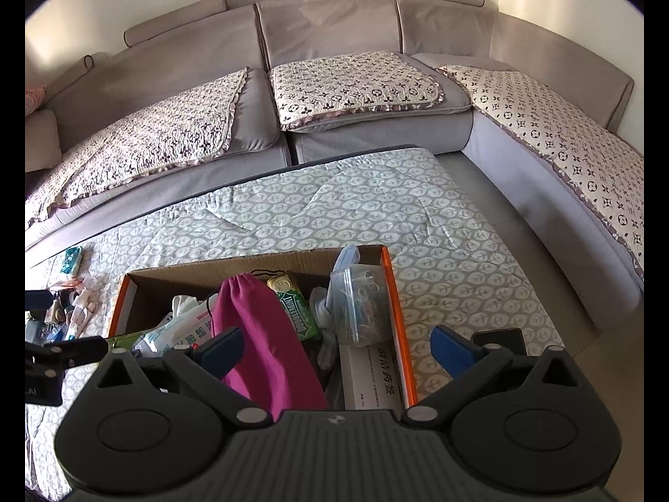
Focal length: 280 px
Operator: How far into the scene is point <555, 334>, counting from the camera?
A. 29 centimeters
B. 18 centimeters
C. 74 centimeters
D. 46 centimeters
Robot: A
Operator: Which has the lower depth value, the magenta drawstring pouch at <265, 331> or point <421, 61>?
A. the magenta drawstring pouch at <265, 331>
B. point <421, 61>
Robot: A
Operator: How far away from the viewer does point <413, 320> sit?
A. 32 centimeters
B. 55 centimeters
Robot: A
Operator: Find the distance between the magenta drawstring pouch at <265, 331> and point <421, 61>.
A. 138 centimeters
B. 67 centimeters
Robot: A
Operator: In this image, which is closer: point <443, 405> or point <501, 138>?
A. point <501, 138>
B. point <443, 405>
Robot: B
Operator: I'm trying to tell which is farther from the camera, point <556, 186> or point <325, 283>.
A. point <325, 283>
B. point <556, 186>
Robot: B
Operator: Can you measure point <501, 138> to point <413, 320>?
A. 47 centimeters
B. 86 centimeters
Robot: B
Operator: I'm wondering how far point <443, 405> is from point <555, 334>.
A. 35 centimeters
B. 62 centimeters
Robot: A
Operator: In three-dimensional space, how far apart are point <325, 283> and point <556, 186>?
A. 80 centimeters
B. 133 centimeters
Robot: A
